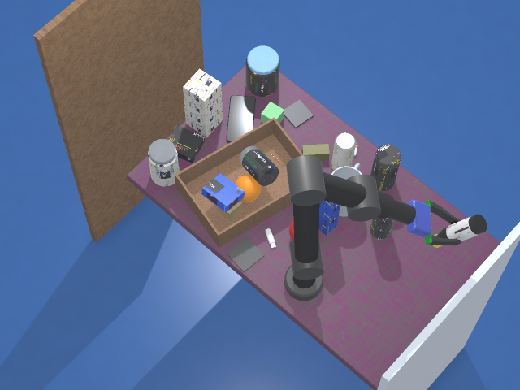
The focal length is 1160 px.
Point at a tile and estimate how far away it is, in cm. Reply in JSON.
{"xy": [244, 254], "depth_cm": 288.1}
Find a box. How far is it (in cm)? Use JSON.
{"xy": [203, 102], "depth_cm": 287.4}
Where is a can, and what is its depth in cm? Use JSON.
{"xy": [344, 150], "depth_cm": 287.0}
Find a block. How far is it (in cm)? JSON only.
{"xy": [317, 150], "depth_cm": 297.9}
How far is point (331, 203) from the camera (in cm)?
274.6
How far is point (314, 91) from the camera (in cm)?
397.9
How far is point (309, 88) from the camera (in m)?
3.984
